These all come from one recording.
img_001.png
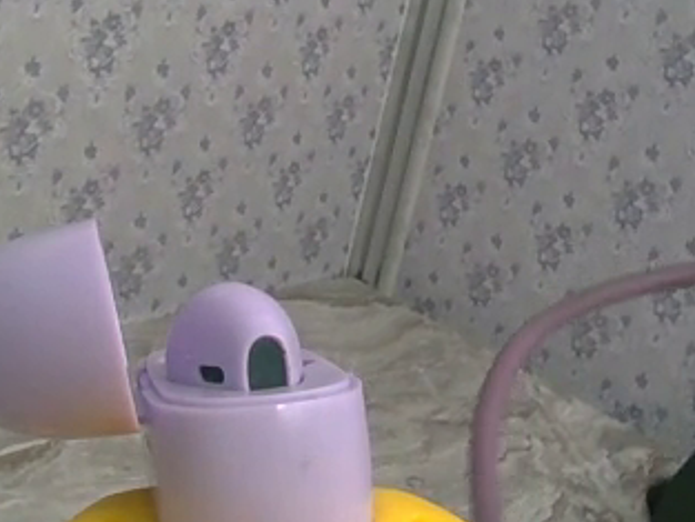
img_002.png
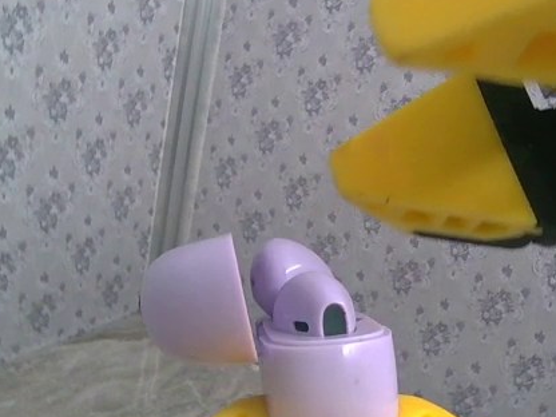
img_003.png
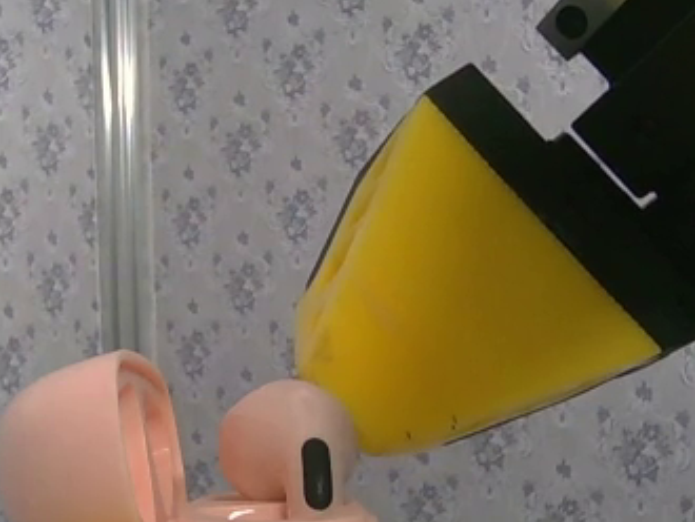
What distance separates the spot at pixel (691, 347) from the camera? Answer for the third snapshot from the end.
Its depth is about 78.2 centimeters.
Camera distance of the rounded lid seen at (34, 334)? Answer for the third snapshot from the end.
The camera is 7.2 centimeters from the rounded lid seen at (34, 334).
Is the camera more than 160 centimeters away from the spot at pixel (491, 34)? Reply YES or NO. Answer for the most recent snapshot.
NO
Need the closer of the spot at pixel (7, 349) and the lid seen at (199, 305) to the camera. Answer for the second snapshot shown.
The lid seen at (199, 305) is the nearer one.
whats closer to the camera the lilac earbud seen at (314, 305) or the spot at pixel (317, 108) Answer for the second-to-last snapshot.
The lilac earbud seen at (314, 305) is closer.
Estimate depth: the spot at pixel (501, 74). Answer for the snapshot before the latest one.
Around 9.2 centimeters.
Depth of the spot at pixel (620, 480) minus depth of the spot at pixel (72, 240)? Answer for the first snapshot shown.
Looks like 59.5 centimeters.
